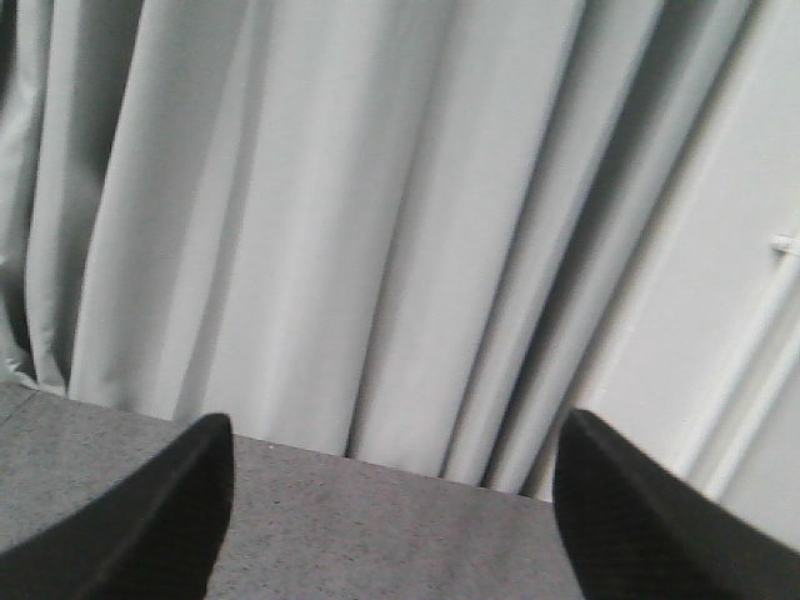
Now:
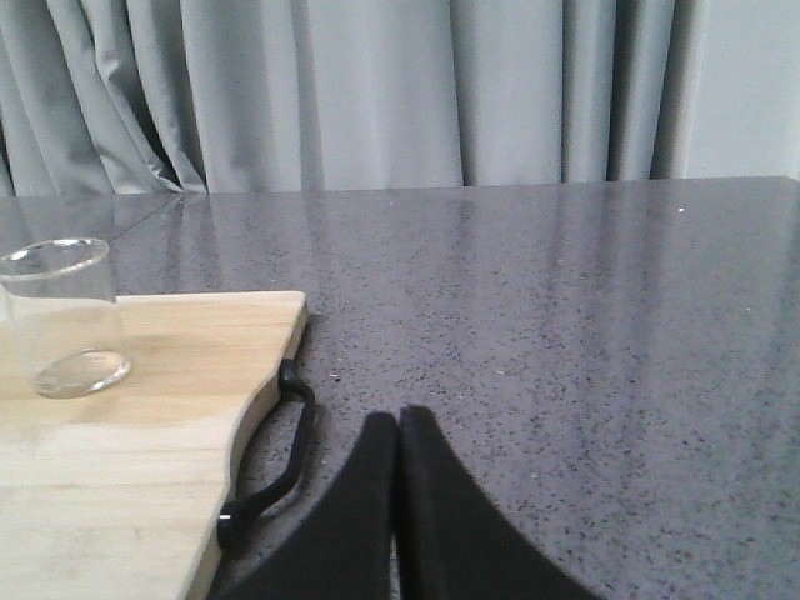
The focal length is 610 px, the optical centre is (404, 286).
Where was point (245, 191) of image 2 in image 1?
[108, 407]
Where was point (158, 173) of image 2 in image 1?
[14, 367]
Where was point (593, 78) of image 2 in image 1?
[492, 394]
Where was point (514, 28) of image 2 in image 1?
[431, 332]
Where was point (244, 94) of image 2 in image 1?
[138, 312]
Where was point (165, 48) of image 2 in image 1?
[61, 255]
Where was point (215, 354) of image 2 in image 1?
out of view
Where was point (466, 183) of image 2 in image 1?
[348, 452]
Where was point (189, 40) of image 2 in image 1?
[91, 257]
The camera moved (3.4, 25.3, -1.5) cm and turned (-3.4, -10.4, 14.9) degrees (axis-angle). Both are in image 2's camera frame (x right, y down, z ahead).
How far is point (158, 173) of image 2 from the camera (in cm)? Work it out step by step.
In image 1: (14, 367)
Lens distortion: small
Without the rotation = (14, 367) rotated by (3.4, 10.4, -14.9) degrees = (182, 400)
Parallax in y = 400 - 173 = 227 px
Pixels from centre = 400 - 286 = 114 px
Depth = (focal length * move down - pixels from centre * move ahead) / parallax = (610 * 25.3 - 114 * (-1.5)) / 227 = (15433 - (-171)) / 227 = 15604 / 227 = 68.7 cm
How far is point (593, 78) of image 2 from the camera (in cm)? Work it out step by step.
In image 1: (492, 394)
Lens distortion: small
Without the rotation = (492, 394) rotated by (3.4, 10.4, -14.9) degrees = (629, 320)
Parallax in y = 320 - 78 = 242 px
Pixels from centre = 320 - 286 = 34 px
Depth = (focal length * move down - pixels from centre * move ahead) / parallax = (610 * 25.3 - 34 * (-1.5)) / 242 = (15433 - (-51)) / 242 = 15484 / 242 = 64.0 cm
